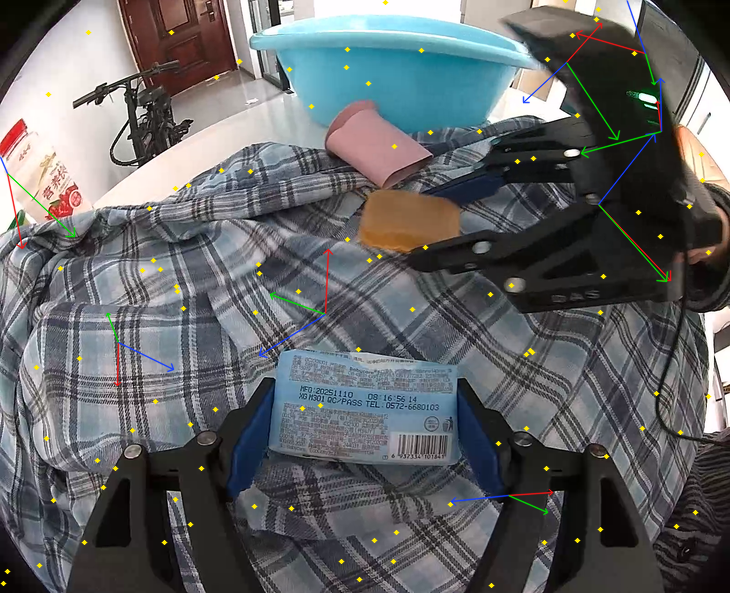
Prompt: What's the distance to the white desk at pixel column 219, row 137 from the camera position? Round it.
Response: 26cm

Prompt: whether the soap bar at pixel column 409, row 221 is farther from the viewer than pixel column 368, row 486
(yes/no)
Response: Yes

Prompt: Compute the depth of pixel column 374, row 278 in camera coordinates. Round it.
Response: 16cm

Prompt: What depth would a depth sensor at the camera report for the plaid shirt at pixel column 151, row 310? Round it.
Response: 14cm

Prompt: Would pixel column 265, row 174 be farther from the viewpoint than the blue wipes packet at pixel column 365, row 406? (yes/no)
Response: Yes

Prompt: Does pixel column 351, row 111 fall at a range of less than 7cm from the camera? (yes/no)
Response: No

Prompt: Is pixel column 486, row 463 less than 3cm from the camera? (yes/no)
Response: No

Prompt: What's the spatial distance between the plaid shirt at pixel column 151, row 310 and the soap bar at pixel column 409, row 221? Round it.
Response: 17cm

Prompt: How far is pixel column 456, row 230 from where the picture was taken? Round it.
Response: 16cm

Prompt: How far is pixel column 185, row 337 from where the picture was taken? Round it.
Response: 14cm

